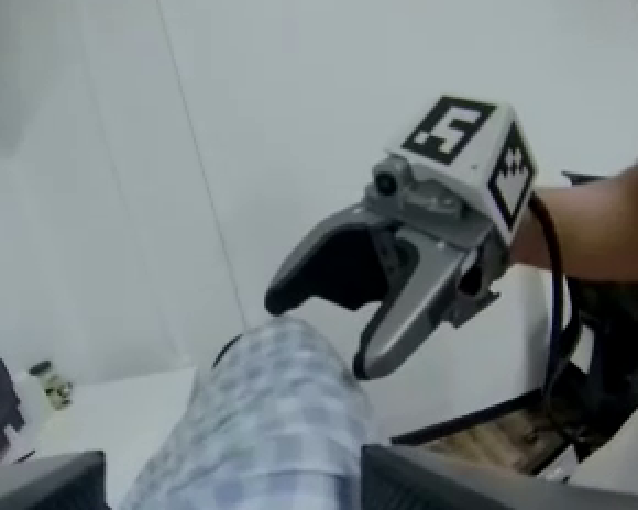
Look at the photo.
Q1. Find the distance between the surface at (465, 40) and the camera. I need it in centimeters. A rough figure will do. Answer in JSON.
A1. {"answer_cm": 115}

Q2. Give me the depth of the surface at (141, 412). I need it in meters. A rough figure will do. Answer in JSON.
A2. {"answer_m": 0.78}

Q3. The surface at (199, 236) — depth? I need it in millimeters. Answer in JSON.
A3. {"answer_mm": 1059}

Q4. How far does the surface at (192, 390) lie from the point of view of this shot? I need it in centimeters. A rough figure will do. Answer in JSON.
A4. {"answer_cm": 89}

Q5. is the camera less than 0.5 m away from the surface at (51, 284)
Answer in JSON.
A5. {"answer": false}

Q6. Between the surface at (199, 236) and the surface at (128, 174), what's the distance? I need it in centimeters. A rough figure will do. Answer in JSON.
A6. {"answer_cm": 32}

